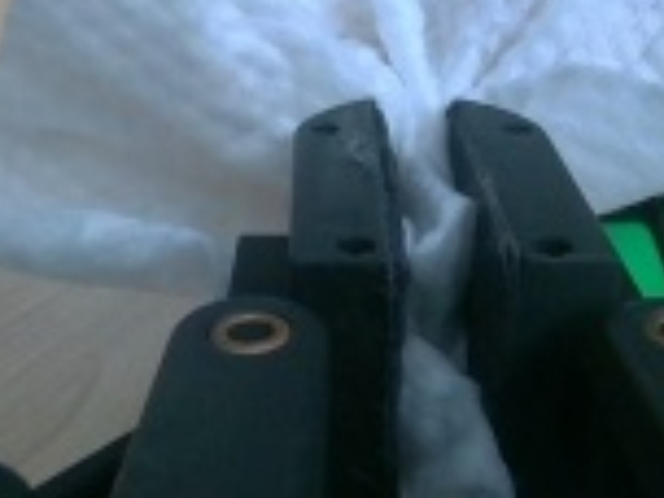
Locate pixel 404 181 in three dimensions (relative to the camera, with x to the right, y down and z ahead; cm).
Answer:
(0.8, -0.7, 9.9)

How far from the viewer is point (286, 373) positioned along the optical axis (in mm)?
68

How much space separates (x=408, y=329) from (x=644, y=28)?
0.056m

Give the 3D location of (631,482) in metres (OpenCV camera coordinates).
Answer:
(0.022, 0.017, 0.071)

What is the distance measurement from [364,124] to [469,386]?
29 millimetres

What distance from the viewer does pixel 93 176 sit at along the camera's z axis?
119mm

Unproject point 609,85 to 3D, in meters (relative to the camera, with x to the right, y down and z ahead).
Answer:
(0.033, -0.020, 0.112)

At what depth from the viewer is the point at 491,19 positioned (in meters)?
0.121

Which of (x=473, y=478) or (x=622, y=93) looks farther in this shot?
(x=622, y=93)

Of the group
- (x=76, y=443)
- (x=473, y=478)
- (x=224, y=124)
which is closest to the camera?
(x=473, y=478)

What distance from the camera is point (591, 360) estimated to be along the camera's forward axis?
0.246 feet

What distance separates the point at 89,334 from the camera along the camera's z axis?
191 mm

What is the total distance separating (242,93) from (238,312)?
0.126ft

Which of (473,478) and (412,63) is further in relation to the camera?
(412,63)

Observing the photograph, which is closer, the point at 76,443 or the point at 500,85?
the point at 500,85

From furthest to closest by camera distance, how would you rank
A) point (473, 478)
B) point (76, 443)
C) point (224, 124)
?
1. point (76, 443)
2. point (224, 124)
3. point (473, 478)

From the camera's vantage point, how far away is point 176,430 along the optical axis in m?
0.063

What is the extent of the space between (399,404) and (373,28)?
0.052m

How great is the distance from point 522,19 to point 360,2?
22 millimetres

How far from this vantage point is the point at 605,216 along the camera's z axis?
0.389ft

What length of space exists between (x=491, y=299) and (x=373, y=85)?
0.034 metres

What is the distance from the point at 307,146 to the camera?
3.75 inches

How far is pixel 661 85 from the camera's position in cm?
11.2
